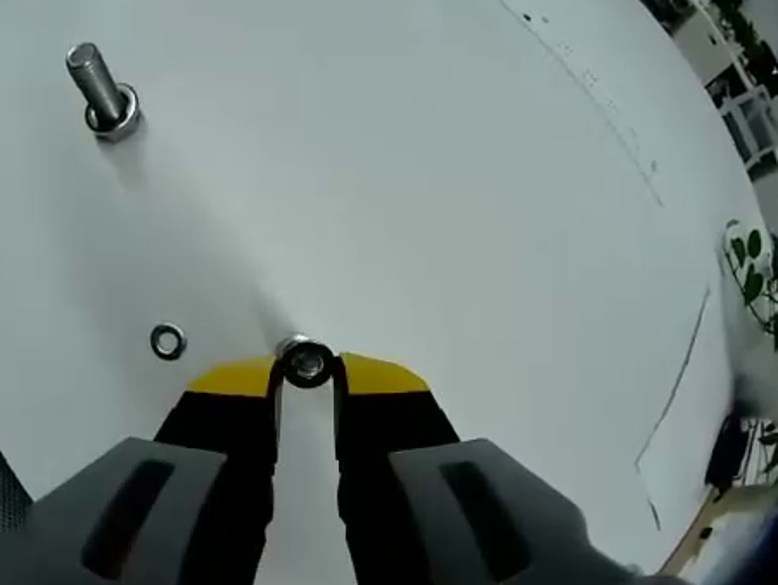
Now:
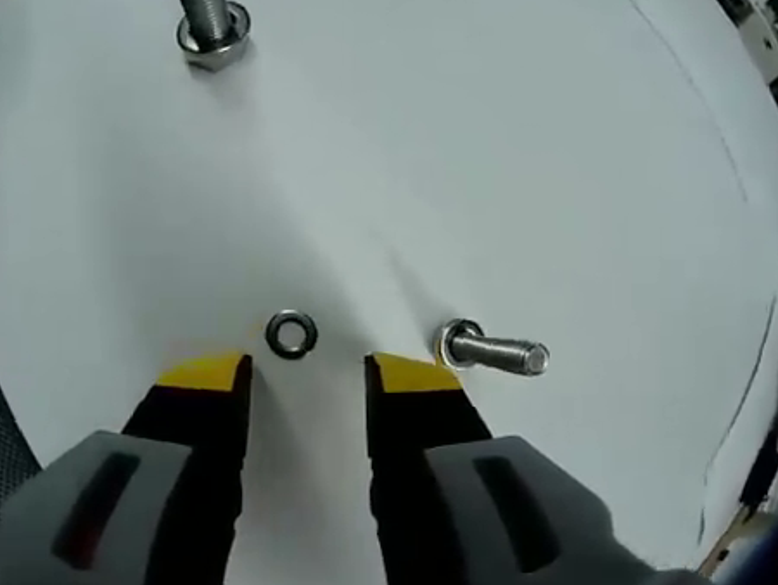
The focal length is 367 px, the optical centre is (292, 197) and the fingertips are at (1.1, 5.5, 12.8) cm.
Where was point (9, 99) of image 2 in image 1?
out of view
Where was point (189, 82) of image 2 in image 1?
[97, 151]
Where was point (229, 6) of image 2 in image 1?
[122, 88]
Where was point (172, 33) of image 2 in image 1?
[82, 113]
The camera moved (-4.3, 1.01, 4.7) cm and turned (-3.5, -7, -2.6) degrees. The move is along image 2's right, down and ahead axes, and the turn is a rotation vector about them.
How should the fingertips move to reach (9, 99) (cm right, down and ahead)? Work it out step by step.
Match in image 1: out of view, so can't triangulate
Depth by eye ≈ 17.6 cm
Right of the camera ≈ -18.1 cm
Down from the camera ≈ -6.2 cm
From the fingertips = (right, down, depth) − fingertips = (-18.1, -6.2, 17.6) − (1.1, 5.5, 12.8) = (-19.2, -11.7, 4.8) cm
Would closing now pinch that exact spot? no
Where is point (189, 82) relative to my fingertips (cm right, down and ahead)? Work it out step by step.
Match in image 1: (97, 151)
Lens distortion: significant, but it mostly cancels in the depth
Corrected for the turn = (97, 151) rotated by (3.5, 7, 2.6) degrees = (152, 124)
Parallax in y = 124 − 82 = 42 px
Pixels from centre = 124 − 197 = -73 px
Depth = (focal length × move down − pixels from centre × move ahead) / parallax = (367 × 1.01 − (-73) × 4.7) / 42 = (370.67 − (-343.1)) / 42 = 713.77 / 42 = 17.0 cm
Right of the camera ≈ -5.1 cm
Down from the camera ≈ -5.7 cm
From the fingertips = (right, down, depth) − fingertips = (-5.1, -5.7, 17.0) − (1.1, 5.5, 12.8) = (-6.2, -11.2, 4.2) cm
Would closing now pinch that exact spot? no
